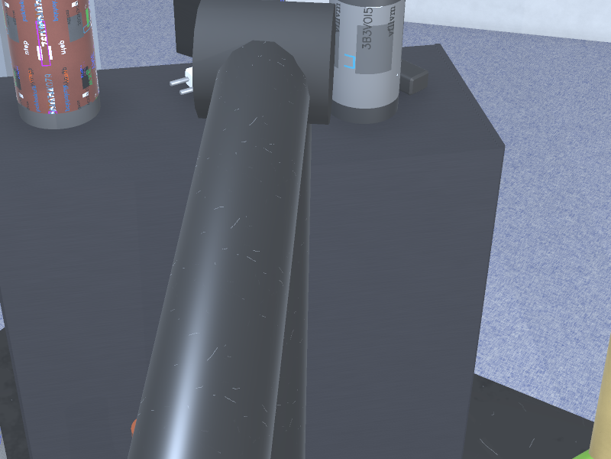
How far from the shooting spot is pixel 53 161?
894 mm

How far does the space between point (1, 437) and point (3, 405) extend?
0.186 meters

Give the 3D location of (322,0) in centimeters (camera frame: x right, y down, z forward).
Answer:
(6.7, -88.7, 429.0)

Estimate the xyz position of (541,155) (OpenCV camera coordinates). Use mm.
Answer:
(742, -232, 3486)

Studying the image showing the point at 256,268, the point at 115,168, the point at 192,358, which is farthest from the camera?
the point at 115,168

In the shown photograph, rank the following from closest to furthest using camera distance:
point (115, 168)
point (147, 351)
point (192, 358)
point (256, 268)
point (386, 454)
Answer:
point (192, 358), point (256, 268), point (115, 168), point (147, 351), point (386, 454)

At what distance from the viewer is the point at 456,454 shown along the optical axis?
1130 millimetres

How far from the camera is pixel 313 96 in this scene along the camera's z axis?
0.706 m

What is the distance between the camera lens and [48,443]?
1.015 metres

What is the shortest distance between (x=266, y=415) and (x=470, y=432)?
885 mm

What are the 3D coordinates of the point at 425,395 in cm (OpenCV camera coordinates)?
(11.7, 16.1, 107.3)

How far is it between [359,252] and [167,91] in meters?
0.225

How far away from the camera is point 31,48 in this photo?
35.12 inches

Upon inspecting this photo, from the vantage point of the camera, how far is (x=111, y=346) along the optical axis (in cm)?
96.3

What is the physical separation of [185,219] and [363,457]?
23.04 inches

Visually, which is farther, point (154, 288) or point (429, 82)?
point (429, 82)

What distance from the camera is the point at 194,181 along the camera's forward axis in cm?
61.0

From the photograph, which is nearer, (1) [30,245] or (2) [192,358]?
(2) [192,358]

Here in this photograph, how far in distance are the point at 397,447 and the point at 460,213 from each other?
0.933ft

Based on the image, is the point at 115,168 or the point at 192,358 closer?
the point at 192,358

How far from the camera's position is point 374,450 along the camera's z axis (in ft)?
3.624

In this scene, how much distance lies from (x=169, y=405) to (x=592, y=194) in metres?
2.989

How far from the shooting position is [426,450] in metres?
1.119
